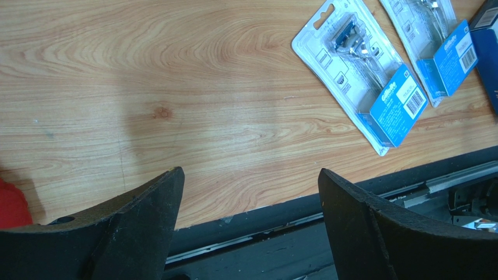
Do you know how far the fingertips are from the red cloth at column 14, row 213?
(A) 0.11 m
(B) 0.18 m
(B)
